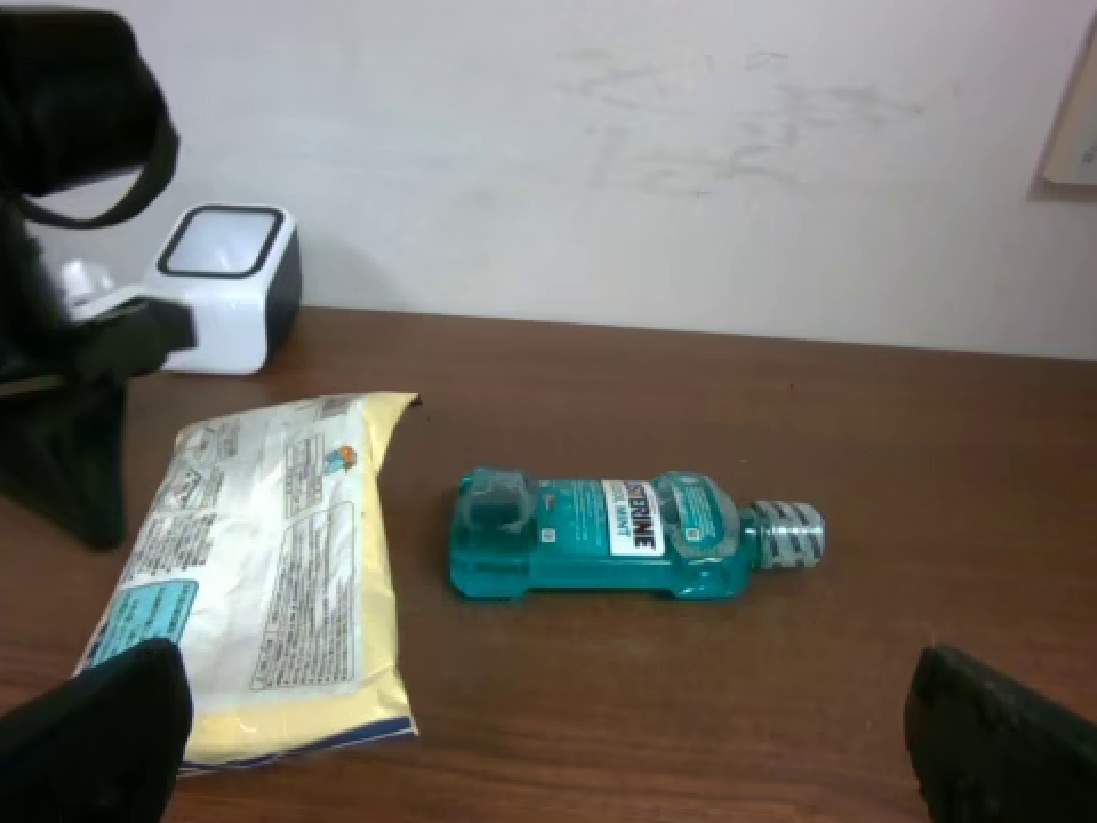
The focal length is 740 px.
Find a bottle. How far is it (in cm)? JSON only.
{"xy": [558, 533], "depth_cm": 33.2}
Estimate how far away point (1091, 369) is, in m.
0.60
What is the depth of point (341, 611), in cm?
28.0
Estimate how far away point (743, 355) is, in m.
0.59
